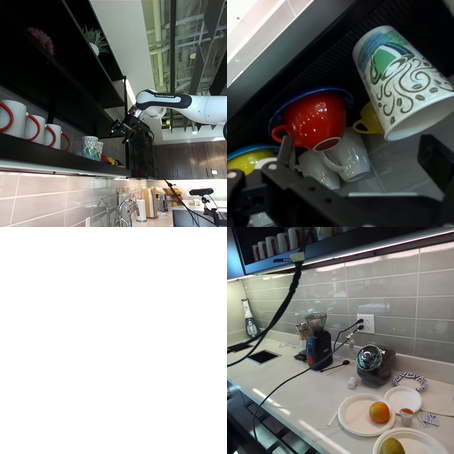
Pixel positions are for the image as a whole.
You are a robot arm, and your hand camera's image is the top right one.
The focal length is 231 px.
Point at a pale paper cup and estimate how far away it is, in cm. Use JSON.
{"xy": [404, 82], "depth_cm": 21.8}
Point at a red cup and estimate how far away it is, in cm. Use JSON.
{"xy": [315, 119], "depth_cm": 31.0}
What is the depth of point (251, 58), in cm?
83.1
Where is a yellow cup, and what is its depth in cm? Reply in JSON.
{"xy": [371, 119], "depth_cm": 44.5}
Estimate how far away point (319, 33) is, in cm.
24.4
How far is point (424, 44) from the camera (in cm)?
33.7
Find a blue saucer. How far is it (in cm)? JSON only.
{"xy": [279, 112], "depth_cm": 30.8}
